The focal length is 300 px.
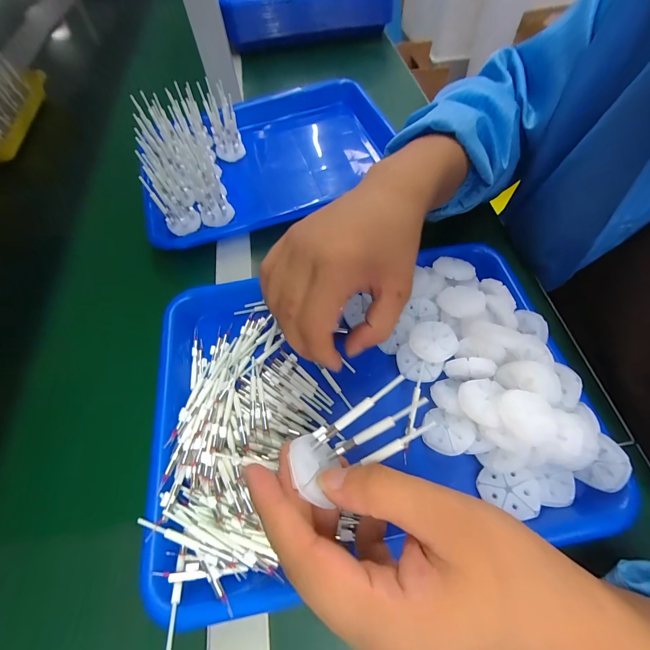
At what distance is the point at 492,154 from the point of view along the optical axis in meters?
0.264

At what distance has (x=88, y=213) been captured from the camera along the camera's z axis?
2.208ft

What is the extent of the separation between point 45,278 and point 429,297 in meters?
0.805

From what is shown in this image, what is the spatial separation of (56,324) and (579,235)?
3.053 ft

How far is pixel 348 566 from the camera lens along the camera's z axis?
123 mm

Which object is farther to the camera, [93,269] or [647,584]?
[93,269]

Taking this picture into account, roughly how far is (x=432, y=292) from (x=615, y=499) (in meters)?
0.194

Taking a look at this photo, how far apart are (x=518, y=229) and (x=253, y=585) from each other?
40.6 centimetres

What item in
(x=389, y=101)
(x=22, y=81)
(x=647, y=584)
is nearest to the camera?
(x=647, y=584)

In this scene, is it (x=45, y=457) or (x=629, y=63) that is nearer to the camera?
(x=629, y=63)

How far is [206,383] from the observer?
259 millimetres

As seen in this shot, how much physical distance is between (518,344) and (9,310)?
2.922 feet

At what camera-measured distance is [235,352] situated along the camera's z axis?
28.1 centimetres

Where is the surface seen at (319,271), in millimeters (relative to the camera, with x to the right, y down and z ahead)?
(-3, -33, 185)

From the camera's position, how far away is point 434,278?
0.963 ft

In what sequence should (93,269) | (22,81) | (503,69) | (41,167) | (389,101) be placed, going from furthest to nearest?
(389,101) → (93,269) → (41,167) → (22,81) → (503,69)

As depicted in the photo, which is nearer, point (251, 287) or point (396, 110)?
point (251, 287)

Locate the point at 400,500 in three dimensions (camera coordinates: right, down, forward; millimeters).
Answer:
(33, 77, 133)

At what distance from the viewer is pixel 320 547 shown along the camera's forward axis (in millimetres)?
127

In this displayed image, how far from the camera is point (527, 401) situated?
0.214 m

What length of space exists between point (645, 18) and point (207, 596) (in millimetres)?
451

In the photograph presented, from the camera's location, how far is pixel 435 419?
244 mm

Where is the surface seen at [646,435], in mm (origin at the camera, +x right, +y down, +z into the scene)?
(247, 85, 234)
